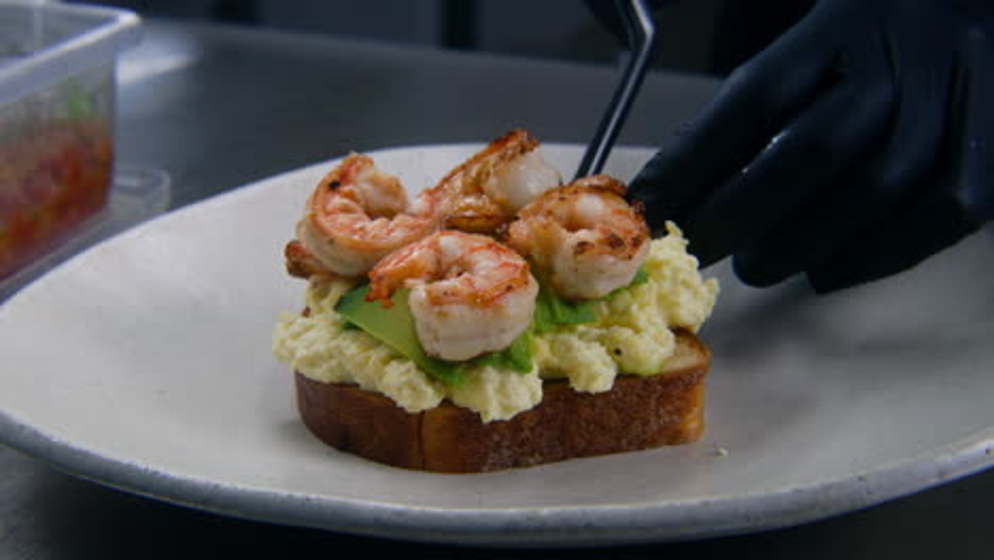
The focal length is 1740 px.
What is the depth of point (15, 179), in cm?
66.3
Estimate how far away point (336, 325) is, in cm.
49.2
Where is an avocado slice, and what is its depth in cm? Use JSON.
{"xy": [396, 329], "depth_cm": 47.4}
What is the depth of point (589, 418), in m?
0.504
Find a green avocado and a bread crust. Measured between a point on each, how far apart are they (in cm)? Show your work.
Green avocado: pixel (447, 370), depth ≈ 47.0 cm
Bread crust: pixel (521, 433), depth ≈ 49.8 cm
Offset in the image plane ≈ 2.8 cm
Depth offset = 49.8 − 47.0 = 2.8 cm
Straight-line distance = √(offset in the image plane² + depth offset²) = √(2.8² + 2.8²) = 4.0 cm
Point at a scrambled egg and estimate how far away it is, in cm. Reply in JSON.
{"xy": [553, 353], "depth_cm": 48.6}
